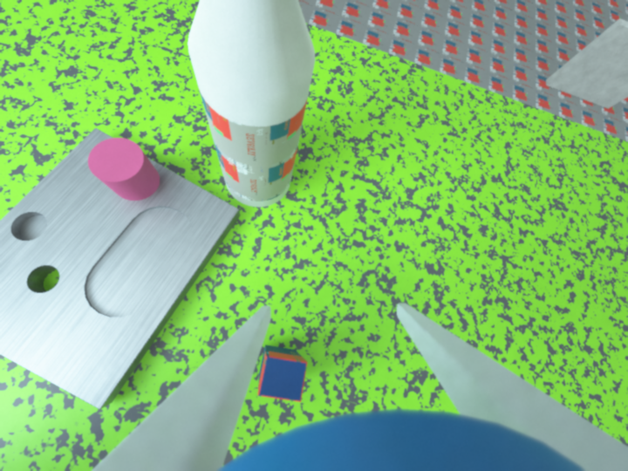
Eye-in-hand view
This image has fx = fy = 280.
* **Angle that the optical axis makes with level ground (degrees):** 71 degrees
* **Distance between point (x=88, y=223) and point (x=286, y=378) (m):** 0.209 meters
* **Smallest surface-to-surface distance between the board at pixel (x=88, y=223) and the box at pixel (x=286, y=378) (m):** 0.084 meters
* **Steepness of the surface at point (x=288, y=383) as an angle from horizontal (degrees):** 0 degrees
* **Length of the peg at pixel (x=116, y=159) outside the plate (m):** 0.037 meters
